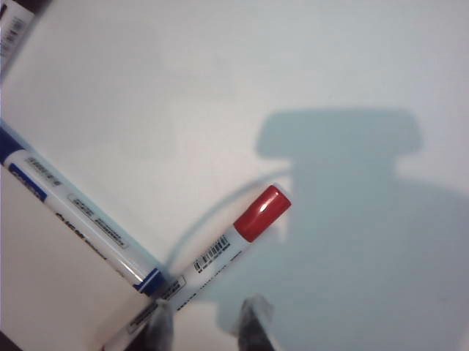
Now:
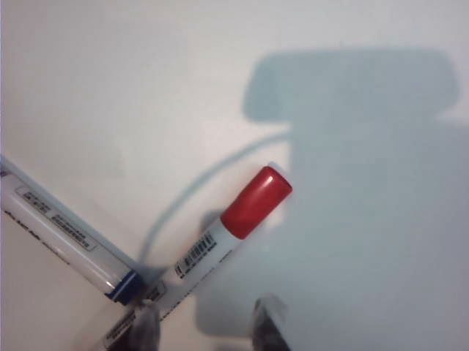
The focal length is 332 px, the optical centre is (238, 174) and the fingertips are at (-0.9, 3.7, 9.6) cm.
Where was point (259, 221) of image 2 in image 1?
[265, 228]
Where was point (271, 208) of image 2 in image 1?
[274, 218]
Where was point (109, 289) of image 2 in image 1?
[137, 282]
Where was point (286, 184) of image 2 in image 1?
[286, 200]
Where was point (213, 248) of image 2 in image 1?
[227, 248]
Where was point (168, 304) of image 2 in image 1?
[186, 296]
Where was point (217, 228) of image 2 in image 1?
[231, 232]
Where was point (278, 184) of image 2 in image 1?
[280, 200]
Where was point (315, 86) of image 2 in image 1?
[311, 134]
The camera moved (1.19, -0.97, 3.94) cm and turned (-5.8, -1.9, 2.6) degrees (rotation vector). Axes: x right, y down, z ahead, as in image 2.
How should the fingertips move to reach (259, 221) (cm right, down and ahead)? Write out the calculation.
Same point in image 1: (265, 228)
Lens distortion: small
Corrected for the turn = (265, 228) rotated by (5.8, 1.9, -2.6) degrees = (277, 193)
Shift in y = 193 - 221 = -28 px
Pixels from centre = 193 - 174 = 19 px
Depth = (focal length · move down - pixels from centre · move ahead) / shift = (332 · (-0.97) - 19 · 3.94) / (-28) = (-322.04 - 74.86) / (-28) = -396.9 / (-28) = 14.2 cm
Right of the camera = (x - centre x) · depth / focal length = (259 - 238) · 14.2 / 332 = 0.9 cm
Down from the camera = (y - centre y) · depth / focal length = (221 - 174) · 14.2 / 332 = 2.0 cm
Offset = (right, down, depth) - fingertips = (0.9, 2.0, 14.2) - (-0.9, 3.7, 9.6) = (1.8, -1.7, 4.6) cm
Between the fingers? no
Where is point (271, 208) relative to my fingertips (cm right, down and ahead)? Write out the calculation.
Same point in image 1: (274, 218)
Lens distortion: small
Corrected for the turn = (274, 218) rotated by (5.8, 1.9, -2.6) degrees = (286, 182)
Shift in y = 182 - 208 = -26 px
Pixels from centre = 182 - 174 = 8 px
Depth = (focal length · move down - pixels from centre · move ahead) / shift = (332 · (-0.97) - 8 · 3.94) / (-26) = (-322.04 - 31.52) / (-26) = -353.56 / (-26) = 13.6 cm
Right of the camera = (x - centre x) · depth / focal length = (271 - 238) · 13.6 / 332 = 1.4 cm
Down from the camera = (y - centre y) · depth / focal length = (208 - 174) · 13.6 / 332 = 1.4 cm
Offset = (right, down, depth) - fingertips = (1.4, 1.4, 13.6) - (-0.9, 3.7, 9.6) = (2.3, -2.3, 4.0) cm
Between the fingers? no
